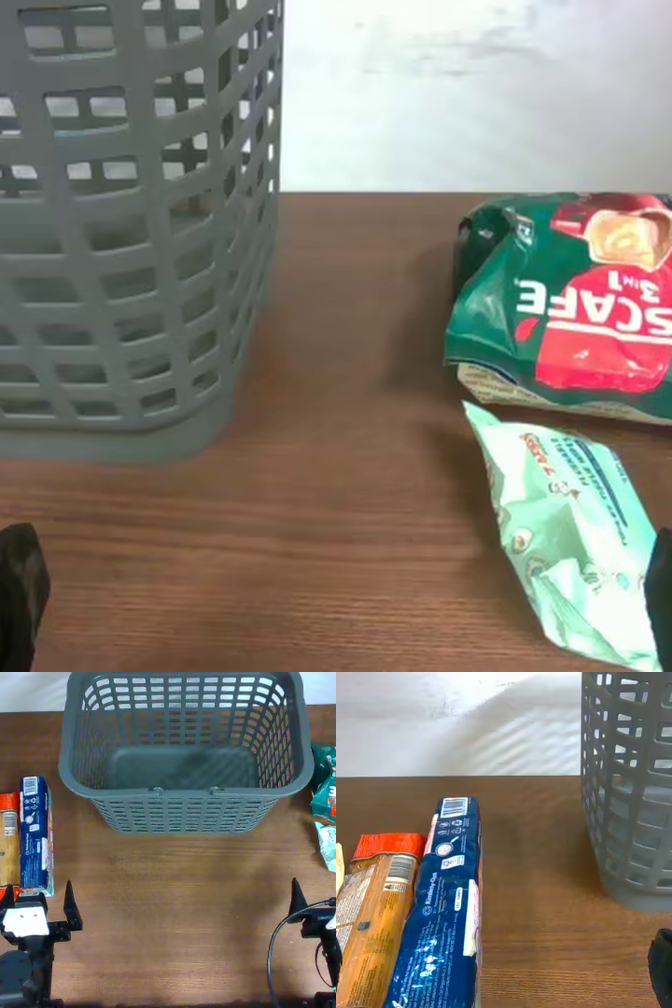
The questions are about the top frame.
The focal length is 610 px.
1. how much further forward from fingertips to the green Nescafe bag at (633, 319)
8.8 inches
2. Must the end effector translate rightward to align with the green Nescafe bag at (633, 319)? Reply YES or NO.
YES
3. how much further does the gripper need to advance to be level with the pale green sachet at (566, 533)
4.6 inches
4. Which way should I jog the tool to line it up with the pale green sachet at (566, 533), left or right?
right
